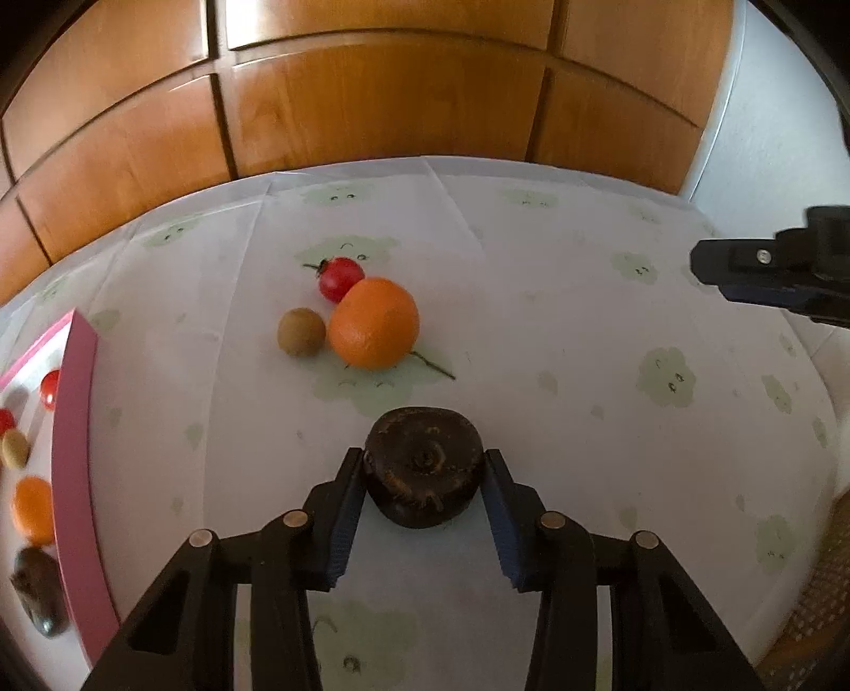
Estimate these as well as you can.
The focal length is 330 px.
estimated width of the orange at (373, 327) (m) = 0.037
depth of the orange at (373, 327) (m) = 0.130
